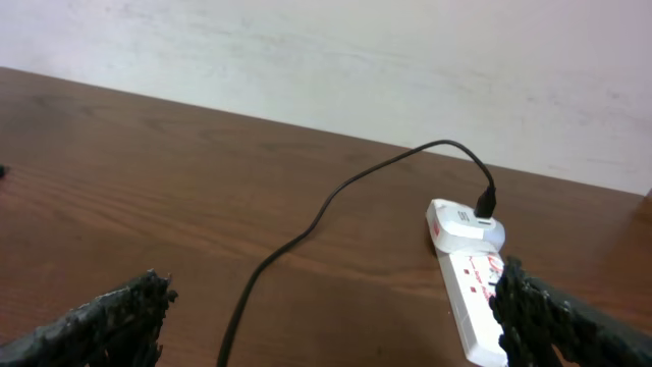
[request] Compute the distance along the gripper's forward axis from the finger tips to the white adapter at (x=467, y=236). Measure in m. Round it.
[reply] 0.20 m.
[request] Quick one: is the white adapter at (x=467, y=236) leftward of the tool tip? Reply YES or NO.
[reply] NO
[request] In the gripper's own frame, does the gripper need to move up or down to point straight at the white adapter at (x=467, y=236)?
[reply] Down.
